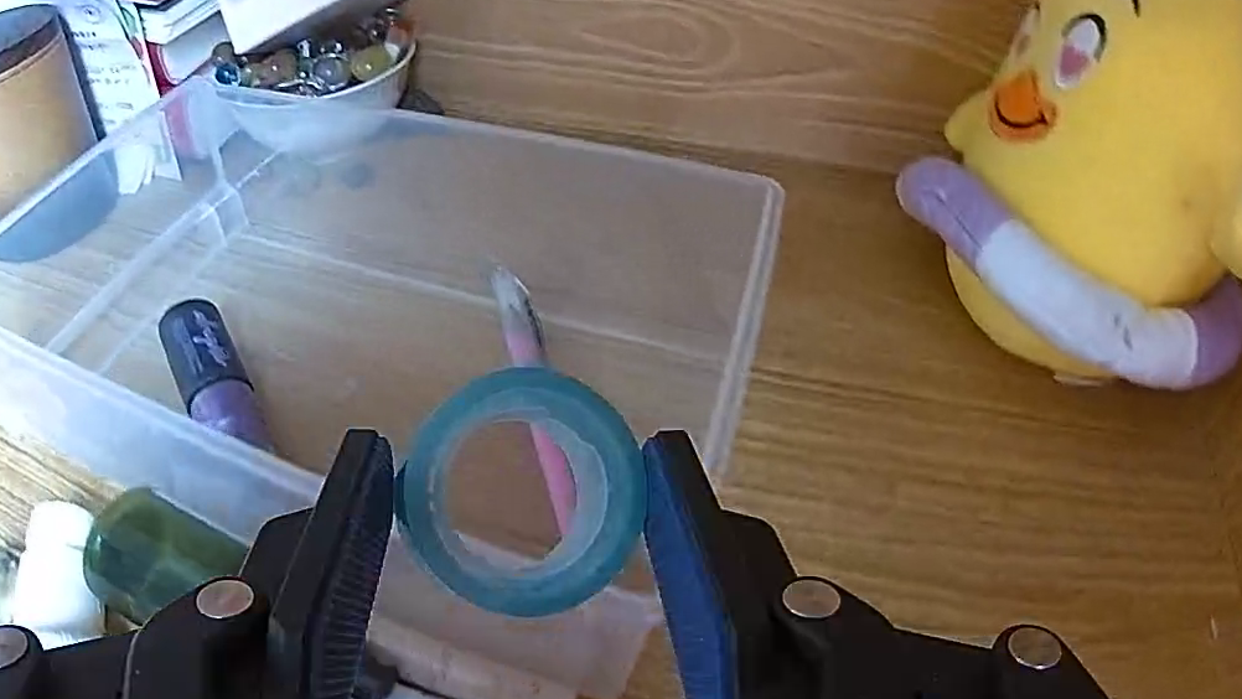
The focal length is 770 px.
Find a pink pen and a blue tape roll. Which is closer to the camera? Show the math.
Pink pen: pixel (513, 307), depth ≈ 29.1 cm
Blue tape roll: pixel (610, 508), depth ≈ 11.0 cm
Depths: 11.0 < 29.1
Closer: blue tape roll
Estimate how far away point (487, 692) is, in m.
0.176
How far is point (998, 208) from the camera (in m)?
0.220
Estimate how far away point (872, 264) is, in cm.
32.1
